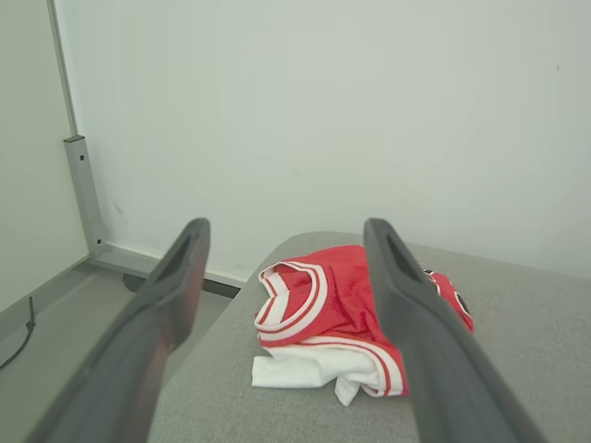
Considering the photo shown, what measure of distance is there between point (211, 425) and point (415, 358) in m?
0.28

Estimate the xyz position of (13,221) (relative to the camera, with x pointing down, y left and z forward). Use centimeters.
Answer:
(0.2, 53.5, 71.4)

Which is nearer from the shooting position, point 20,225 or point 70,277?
point 20,225

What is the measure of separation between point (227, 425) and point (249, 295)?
0.491 ft

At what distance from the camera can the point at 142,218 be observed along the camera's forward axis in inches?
36.07

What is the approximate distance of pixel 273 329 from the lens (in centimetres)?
33.4

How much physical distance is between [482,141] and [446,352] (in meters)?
0.61

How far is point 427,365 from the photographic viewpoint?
0.08 m

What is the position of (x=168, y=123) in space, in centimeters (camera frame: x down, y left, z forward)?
(-20.1, 26.0, 77.5)

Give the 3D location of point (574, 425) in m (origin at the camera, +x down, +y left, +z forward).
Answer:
(0.150, -0.205, 0.298)

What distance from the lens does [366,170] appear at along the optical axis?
686 millimetres

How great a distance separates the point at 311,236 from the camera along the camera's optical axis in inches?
22.04

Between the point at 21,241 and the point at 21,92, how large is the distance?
285 mm

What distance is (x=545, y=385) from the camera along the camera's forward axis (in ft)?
1.07

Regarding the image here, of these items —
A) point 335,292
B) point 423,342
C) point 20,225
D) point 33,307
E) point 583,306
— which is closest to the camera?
point 423,342

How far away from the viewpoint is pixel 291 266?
42.6 centimetres

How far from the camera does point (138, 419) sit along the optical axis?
0.07m

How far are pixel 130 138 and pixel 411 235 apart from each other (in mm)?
612

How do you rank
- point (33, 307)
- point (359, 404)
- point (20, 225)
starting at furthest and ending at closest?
point (33, 307)
point (20, 225)
point (359, 404)

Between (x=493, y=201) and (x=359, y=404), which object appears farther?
(x=493, y=201)

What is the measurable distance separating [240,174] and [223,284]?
0.932 ft

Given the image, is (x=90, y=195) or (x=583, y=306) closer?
(x=583, y=306)

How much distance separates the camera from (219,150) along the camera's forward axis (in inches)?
30.10
